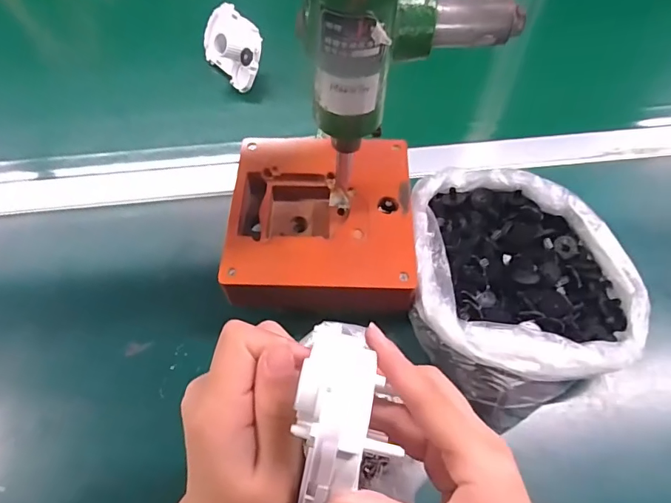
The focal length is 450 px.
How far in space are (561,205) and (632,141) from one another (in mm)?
210

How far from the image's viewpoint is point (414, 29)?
248 millimetres

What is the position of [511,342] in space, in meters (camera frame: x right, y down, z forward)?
(0.128, 0.066, 0.334)

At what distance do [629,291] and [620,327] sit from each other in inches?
1.22

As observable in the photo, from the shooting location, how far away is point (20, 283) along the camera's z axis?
424mm

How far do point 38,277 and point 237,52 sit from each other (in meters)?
0.330

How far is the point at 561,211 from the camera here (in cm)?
38.6

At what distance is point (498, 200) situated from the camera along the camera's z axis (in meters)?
0.407

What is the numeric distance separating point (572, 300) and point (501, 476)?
0.231 metres

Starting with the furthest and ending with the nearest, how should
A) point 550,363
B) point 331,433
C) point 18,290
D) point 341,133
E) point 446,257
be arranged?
point 18,290 > point 446,257 > point 550,363 > point 341,133 > point 331,433

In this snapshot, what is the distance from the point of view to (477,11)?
254 millimetres

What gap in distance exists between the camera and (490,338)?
33.4cm

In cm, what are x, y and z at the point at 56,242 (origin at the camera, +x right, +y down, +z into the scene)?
(-28.2, -0.9, 44.9)

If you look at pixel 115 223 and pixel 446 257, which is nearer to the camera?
pixel 446 257

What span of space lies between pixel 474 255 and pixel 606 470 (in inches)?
7.28

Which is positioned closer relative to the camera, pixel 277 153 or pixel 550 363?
pixel 550 363

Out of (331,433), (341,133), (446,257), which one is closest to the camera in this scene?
(331,433)

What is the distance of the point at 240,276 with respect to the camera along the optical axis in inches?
13.58

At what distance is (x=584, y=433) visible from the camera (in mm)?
359

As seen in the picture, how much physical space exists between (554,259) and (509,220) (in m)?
0.048

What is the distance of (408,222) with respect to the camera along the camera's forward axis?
370 mm

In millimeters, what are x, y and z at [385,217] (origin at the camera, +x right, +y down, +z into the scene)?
(41, -28, 373)

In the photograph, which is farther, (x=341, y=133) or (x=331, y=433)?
(x=341, y=133)
